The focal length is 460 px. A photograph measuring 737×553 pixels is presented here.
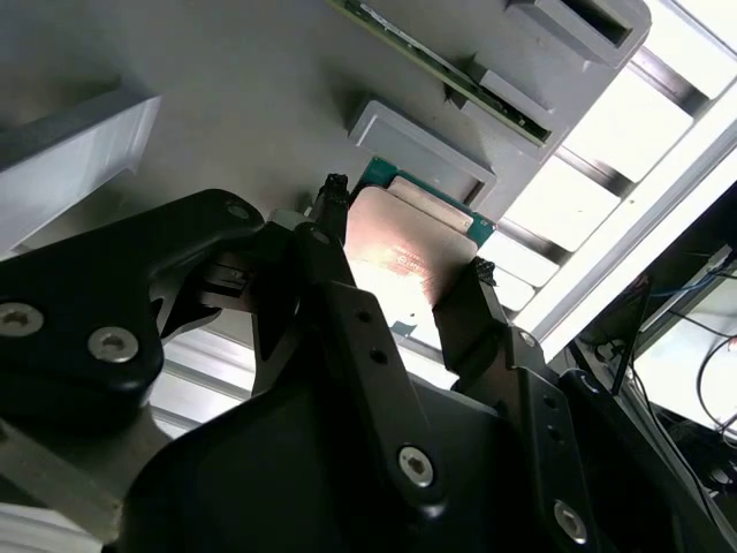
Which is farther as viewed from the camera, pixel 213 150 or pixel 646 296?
pixel 646 296

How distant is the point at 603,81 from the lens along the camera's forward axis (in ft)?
0.55

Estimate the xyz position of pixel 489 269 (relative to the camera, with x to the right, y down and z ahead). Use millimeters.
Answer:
(40, -2, 146)

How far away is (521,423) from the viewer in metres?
0.08

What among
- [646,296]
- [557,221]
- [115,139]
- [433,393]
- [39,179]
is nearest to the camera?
[433,393]

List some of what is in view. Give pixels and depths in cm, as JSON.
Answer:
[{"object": "cpu", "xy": [403, 247], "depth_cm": 14.1}]

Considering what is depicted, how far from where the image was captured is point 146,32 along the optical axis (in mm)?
159

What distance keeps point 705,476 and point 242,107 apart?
203.1 centimetres

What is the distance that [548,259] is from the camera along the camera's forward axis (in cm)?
21.7

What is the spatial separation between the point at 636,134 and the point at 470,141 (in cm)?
7.0

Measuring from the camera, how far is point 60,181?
0.13 metres

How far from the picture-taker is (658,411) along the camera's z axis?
1.36m

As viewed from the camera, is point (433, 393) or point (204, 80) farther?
point (204, 80)

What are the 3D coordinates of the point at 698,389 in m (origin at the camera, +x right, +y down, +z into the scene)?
(0.929, 0.323, 1.264)

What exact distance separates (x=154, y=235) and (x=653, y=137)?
0.629 feet

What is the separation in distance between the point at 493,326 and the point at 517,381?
3.1 centimetres

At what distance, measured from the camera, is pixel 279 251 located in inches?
4.26

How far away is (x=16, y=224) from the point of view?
116 millimetres
